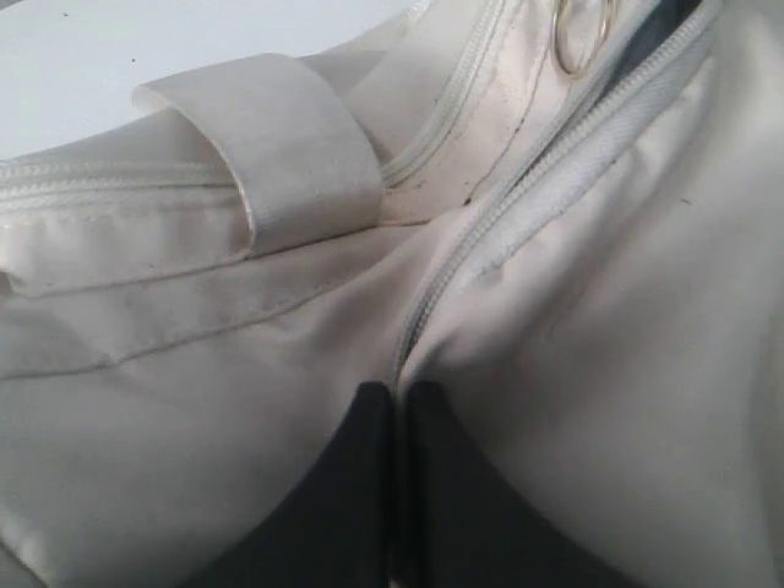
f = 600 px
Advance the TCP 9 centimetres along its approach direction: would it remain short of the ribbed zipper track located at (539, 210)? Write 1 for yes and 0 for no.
0
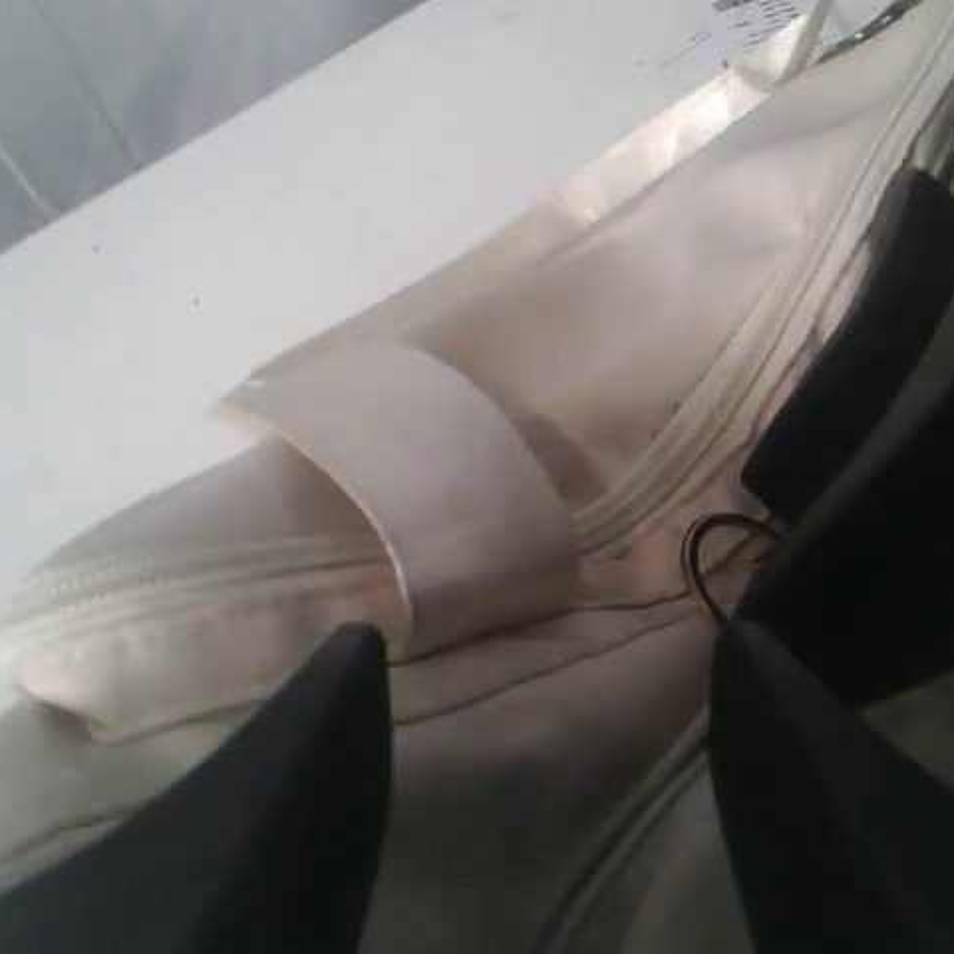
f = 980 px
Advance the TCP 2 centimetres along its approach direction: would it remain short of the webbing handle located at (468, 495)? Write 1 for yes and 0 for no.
1
